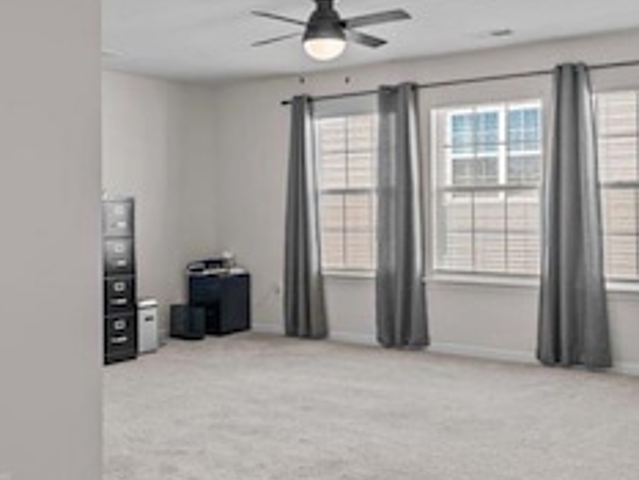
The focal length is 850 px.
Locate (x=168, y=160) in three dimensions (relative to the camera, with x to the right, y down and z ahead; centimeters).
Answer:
(-150, -78, 814)

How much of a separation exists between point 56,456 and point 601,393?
14.0 ft

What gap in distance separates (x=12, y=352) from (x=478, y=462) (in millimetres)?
2615

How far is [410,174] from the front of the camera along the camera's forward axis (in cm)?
734

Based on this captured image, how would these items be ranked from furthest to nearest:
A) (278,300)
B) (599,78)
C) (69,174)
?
(278,300)
(599,78)
(69,174)

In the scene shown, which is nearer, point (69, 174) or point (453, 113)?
point (69, 174)

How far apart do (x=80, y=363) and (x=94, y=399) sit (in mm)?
132

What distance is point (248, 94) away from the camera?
27.4 ft

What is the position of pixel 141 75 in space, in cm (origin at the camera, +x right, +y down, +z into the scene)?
(-170, -156, 779)

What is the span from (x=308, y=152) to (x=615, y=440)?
13.2 feet

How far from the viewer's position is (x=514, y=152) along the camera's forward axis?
7115mm

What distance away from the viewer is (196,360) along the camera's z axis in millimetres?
6792

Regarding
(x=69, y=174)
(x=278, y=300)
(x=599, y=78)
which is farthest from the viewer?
(x=278, y=300)

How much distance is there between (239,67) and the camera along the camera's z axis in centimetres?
757

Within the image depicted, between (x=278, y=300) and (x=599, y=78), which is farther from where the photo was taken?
(x=278, y=300)

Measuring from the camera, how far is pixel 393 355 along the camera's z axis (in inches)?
280

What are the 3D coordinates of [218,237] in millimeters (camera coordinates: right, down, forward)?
(-1073, -31, 8608)

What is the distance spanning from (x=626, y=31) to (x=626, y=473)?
11.7 ft

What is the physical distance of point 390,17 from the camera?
4905 millimetres

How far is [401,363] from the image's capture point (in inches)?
266

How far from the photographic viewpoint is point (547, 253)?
6.72 m

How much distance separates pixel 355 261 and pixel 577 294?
205 centimetres
